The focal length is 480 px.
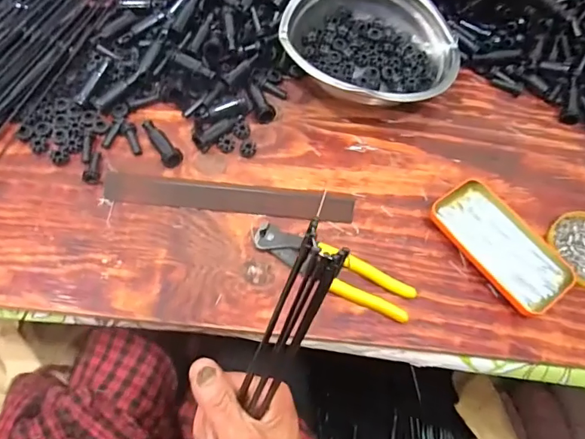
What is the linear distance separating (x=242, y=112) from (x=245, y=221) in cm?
14.1

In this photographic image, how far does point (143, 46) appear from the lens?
568mm

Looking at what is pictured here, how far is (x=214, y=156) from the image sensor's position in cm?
54.1

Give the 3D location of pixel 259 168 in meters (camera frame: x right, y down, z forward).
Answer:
(-0.038, -0.060, 0.536)

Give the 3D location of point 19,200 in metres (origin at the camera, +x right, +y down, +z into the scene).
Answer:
(-0.292, -0.021, 0.490)

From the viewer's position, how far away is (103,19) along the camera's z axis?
58.2 cm

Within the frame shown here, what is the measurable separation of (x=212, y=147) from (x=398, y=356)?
0.298 metres

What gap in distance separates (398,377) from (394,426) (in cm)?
10.0

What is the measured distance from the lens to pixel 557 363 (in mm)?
482

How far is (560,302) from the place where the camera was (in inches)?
20.07

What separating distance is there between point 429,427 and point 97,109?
93.4 cm

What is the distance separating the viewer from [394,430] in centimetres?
107.8

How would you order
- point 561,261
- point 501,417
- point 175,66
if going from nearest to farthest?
point 561,261, point 175,66, point 501,417

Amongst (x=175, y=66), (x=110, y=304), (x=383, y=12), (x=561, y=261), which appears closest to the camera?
(x=110, y=304)

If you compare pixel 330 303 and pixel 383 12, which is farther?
pixel 383 12

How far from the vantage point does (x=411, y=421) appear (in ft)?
3.537

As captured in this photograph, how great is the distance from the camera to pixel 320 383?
1.095m

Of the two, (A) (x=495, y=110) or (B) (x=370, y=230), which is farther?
(A) (x=495, y=110)

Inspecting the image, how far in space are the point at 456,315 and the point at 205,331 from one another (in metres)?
0.248

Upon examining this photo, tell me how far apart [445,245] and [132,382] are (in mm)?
394

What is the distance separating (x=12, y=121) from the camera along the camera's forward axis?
1.689ft

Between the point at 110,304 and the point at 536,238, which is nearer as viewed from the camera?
the point at 110,304

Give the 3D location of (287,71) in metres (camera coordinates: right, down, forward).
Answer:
(-0.008, -0.194, 0.602)
